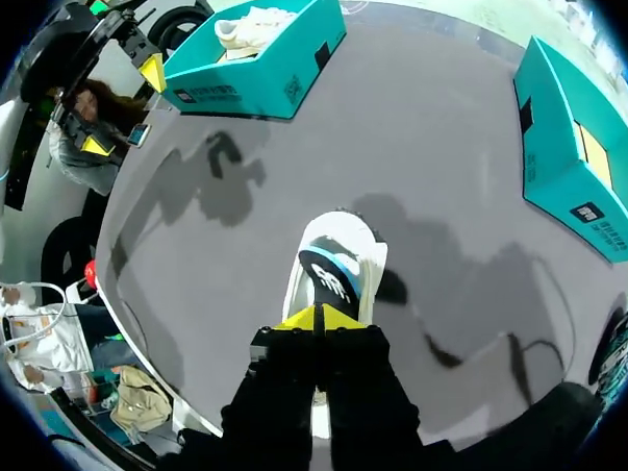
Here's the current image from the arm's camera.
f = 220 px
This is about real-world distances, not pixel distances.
| point <164, 357>–point <151, 214> distance | 0.33 m |
| camera-to-point <221, 118> distance | 0.39 m |
| point <221, 118> to point <490, 244> dist | 0.53 m |
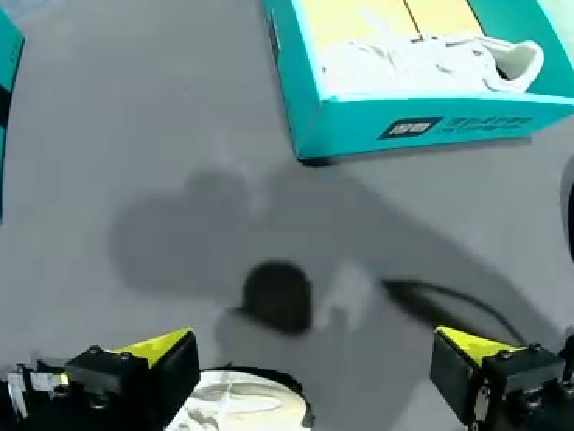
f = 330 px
| point <511, 131>–point <391, 0> distance | 0.26 m |
| camera-to-point <511, 131> distance | 0.36 m |
| point <526, 399> to point <498, 260> dist | 0.38 m |
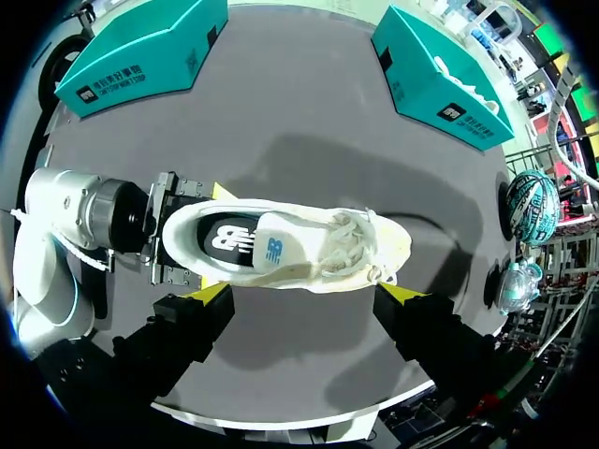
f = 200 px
| point <375, 239>–point <231, 190> distance | 0.19 m |
| camera-to-point <177, 270> distance | 0.18 m |
| point <347, 54> to point <177, 270> dist | 0.52 m |
